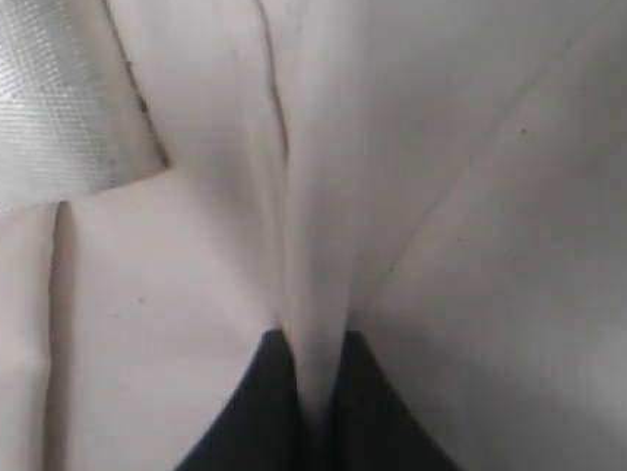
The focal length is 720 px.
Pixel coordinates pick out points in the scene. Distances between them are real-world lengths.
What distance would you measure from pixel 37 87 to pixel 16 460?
0.072 m

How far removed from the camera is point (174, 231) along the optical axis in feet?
0.499

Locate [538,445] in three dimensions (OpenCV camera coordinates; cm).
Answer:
(4.1, 3.8, 13.5)

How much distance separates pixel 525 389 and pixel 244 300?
55 millimetres

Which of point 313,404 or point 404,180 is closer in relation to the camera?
point 313,404

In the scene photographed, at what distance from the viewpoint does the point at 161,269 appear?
150 millimetres

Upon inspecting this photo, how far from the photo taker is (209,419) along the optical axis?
0.450ft

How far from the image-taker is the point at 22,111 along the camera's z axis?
0.472 ft

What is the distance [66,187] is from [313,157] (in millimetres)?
52

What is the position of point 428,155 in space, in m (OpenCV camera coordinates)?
(0.025, -0.017, 0.157)

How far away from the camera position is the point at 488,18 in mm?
163

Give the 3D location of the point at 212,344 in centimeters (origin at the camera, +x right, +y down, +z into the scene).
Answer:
(-2.0, 2.1, 14.2)

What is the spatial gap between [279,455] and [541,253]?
0.280 feet

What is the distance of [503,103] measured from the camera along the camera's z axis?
0.162 m

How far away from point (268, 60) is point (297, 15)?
1.3cm

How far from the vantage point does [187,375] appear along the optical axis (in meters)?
0.141

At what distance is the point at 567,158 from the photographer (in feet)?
0.511

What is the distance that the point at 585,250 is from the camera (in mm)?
148

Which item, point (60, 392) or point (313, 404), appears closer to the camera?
point (313, 404)

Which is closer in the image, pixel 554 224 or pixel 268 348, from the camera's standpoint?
pixel 268 348

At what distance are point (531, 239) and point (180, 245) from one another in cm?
7.3
